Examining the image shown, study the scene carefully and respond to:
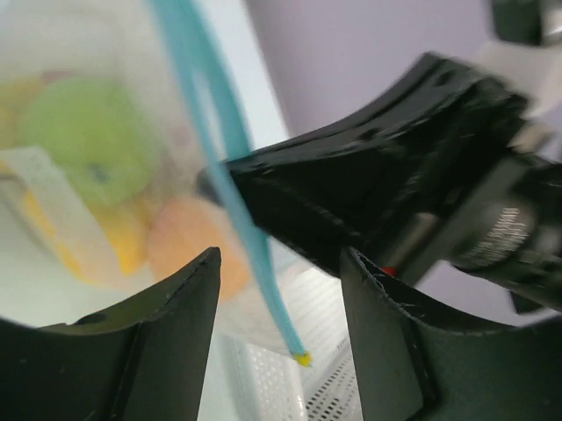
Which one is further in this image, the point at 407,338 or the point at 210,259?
the point at 210,259

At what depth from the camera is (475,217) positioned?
136mm

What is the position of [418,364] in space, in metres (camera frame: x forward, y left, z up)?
(0.066, -0.026, -0.029)

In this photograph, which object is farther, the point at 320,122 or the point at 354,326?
the point at 320,122

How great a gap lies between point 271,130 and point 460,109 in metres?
0.456

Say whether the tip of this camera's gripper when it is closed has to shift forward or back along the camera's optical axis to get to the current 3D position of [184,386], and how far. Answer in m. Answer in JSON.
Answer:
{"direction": "back", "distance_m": 0.054}

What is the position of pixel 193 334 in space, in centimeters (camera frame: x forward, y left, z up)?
(10.4, 2.8, -3.7)

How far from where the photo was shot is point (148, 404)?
0.073 metres

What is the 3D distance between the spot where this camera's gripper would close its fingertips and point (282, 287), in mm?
377

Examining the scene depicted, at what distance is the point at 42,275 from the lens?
0.272m

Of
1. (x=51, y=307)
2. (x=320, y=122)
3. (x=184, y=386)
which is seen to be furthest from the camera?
(x=320, y=122)

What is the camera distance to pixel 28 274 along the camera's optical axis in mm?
264

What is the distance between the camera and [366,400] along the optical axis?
0.106 metres

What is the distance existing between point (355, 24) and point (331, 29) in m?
0.039

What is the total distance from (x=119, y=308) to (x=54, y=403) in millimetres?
37

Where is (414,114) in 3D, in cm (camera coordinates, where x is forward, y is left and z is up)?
(13.6, -5.2, 3.9)

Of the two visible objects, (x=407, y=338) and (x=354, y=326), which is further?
(x=354, y=326)

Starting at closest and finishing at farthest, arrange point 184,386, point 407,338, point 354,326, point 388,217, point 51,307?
point 407,338, point 184,386, point 354,326, point 388,217, point 51,307

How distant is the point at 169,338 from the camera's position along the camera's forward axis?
0.083 meters

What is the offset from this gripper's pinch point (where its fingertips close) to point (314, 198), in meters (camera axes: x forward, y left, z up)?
(0.005, -0.016, 0.024)

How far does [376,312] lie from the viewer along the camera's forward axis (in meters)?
0.095

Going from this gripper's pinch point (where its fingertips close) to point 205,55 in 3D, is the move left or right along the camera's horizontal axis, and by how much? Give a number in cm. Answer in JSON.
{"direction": "left", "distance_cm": 2.8}

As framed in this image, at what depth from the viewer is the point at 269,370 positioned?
39.8cm

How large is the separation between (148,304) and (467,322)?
7.4 centimetres

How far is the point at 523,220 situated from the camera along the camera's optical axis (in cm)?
14.8

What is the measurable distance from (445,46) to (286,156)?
0.463m

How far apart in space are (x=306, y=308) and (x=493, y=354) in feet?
1.761
